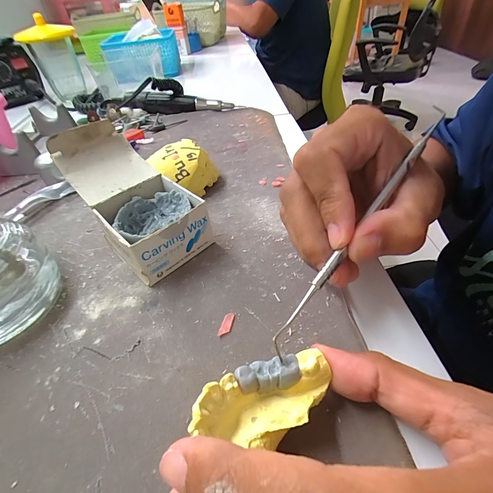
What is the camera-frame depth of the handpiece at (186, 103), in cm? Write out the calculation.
Edge pixels: (137, 95), (245, 107)
Physical size across the view ≈ 15.1 cm
Size in the image = √((245 - 137)² + (107 - 95)²) = 109 px
Focal length ≈ 290 px
Depth = focal length · physical size / size in the image = 290 · 15.1 / 109 = 40.2 cm
